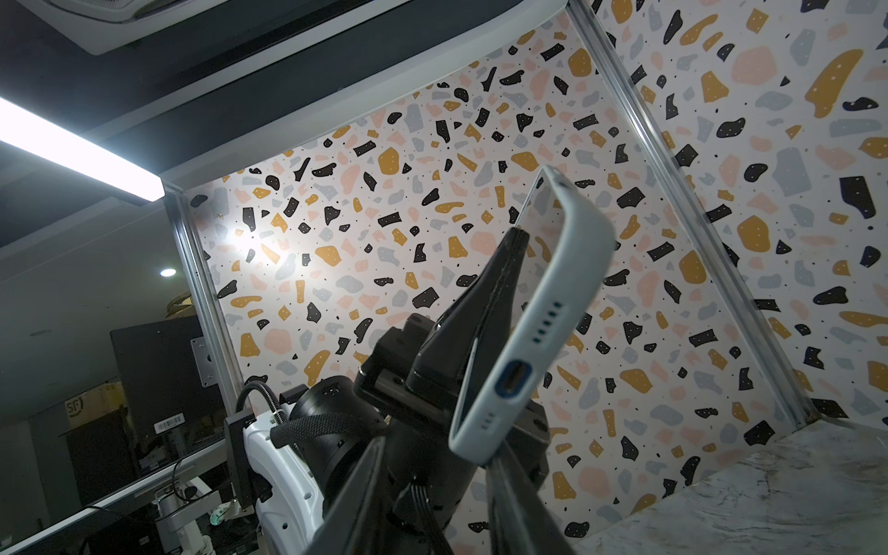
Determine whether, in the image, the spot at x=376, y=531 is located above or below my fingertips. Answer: below
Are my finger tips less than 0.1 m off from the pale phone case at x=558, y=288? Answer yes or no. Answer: yes
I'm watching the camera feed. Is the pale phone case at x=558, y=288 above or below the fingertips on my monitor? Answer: above
